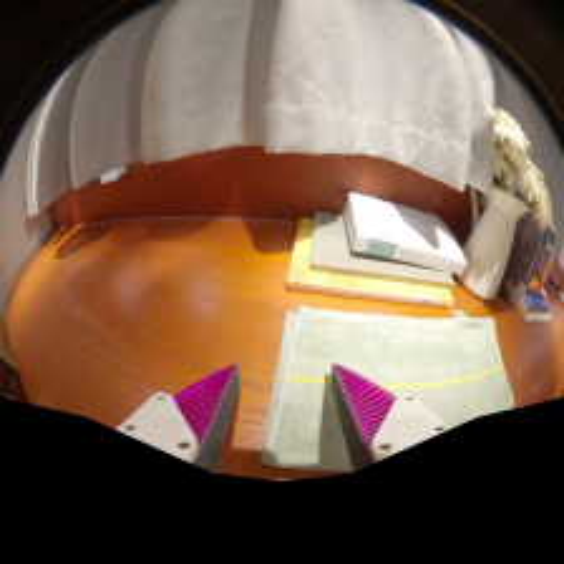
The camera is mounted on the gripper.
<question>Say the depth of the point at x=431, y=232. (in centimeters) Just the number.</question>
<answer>32.2</answer>
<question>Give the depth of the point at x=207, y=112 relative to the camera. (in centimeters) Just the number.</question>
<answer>26.4</answer>
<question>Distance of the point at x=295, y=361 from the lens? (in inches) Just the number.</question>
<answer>8.8</answer>
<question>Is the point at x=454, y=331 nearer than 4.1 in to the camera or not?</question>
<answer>no</answer>
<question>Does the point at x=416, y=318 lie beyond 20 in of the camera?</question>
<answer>no</answer>
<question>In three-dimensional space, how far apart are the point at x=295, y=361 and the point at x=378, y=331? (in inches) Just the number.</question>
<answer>4.4</answer>
